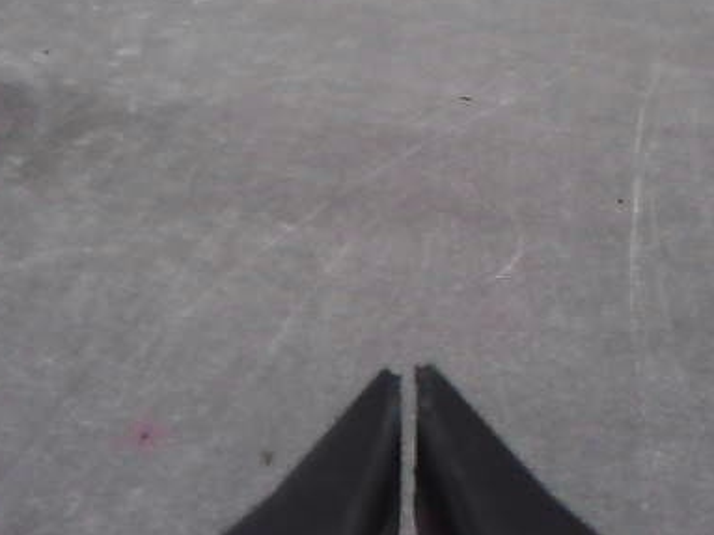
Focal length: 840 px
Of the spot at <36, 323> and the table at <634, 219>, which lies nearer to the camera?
the spot at <36, 323>
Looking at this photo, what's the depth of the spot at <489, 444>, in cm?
10.1 cm
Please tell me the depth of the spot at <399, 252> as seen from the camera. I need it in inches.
13.1 in
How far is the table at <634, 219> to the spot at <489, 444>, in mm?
285 mm
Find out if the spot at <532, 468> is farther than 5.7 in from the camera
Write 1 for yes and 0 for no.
1
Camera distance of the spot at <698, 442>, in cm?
26.6 cm
